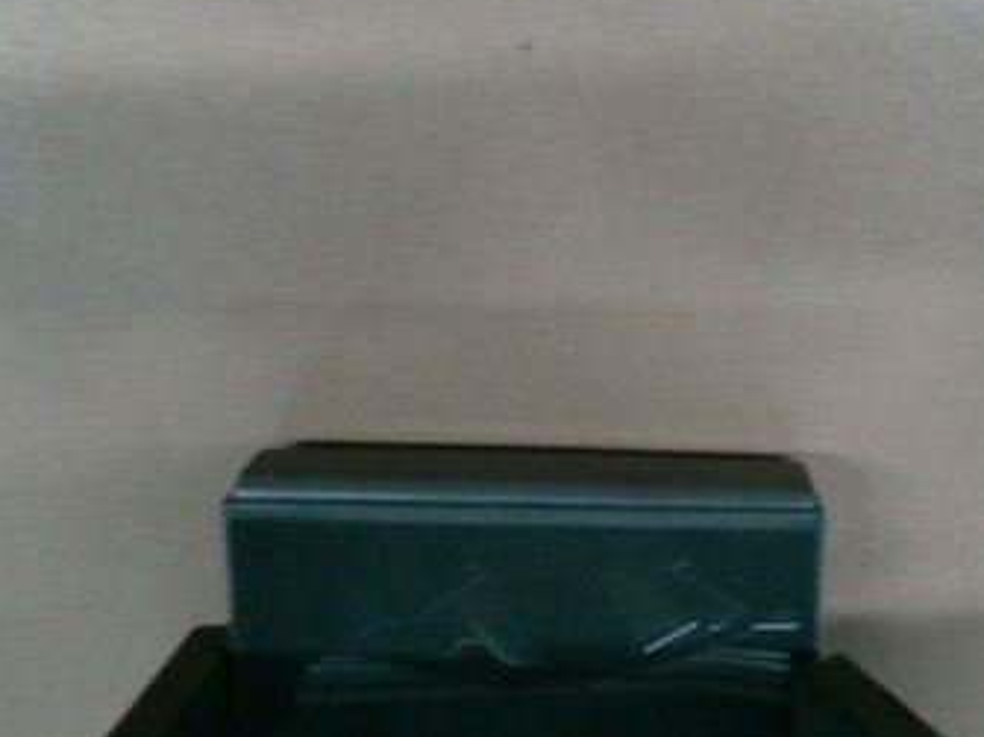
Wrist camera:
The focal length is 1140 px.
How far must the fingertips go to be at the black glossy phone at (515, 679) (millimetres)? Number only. 32
